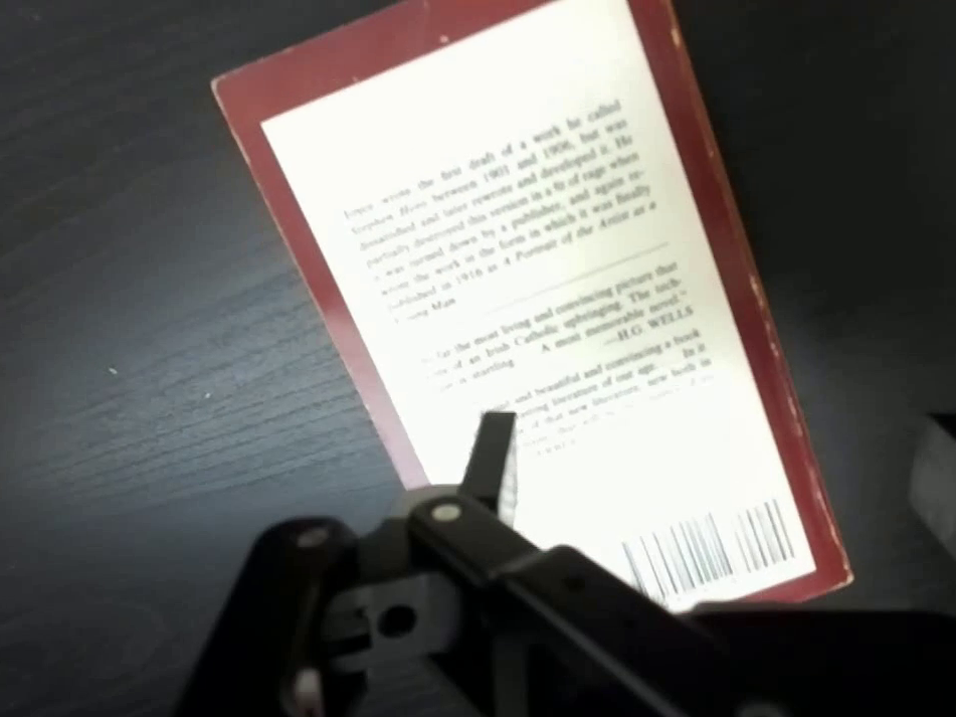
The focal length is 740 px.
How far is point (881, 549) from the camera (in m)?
0.224
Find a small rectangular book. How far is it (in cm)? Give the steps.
Position in the image: (476, 142)
Opposite edges: (353, 380), (750, 253)
Apparent size = √((750 − 353)² + (380 − 253)²) = 417 px
Actual size ≈ 11.8 cm
Depth = focal length × actual size / apparent size = 740 × 11.8 / 417 = 20.9 cm
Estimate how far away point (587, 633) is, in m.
0.083
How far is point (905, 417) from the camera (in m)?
0.211
